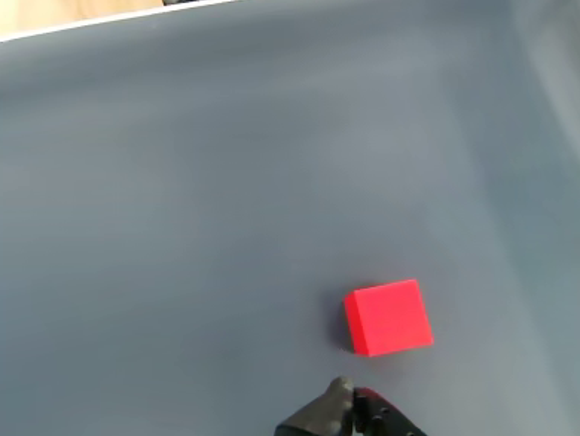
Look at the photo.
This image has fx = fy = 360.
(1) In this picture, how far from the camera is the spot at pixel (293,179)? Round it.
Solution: I'd say 20 cm.
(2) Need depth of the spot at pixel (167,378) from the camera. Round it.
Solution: About 17 cm.
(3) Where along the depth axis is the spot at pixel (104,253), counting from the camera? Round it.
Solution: It's roughly 18 cm from the lens.
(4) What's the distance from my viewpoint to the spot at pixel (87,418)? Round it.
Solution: The depth is 16 cm.
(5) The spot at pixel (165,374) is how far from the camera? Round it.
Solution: It's roughly 17 cm from the lens.
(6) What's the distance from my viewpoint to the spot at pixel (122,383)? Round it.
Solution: Its depth is about 17 cm.
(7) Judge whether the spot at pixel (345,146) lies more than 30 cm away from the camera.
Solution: No
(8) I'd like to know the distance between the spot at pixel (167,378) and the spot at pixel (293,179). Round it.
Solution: I get 12 cm.
